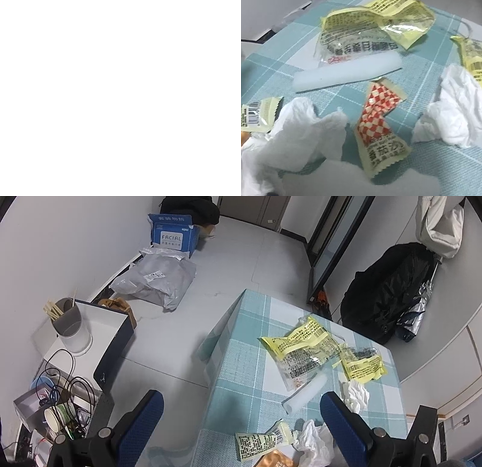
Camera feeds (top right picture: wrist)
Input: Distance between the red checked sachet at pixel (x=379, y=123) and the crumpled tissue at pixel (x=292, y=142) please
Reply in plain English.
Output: My estimate is 5.8 cm.
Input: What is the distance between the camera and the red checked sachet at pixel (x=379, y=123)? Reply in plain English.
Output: Looks like 13.1 cm.
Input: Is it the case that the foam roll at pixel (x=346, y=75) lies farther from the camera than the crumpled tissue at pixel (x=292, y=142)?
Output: yes
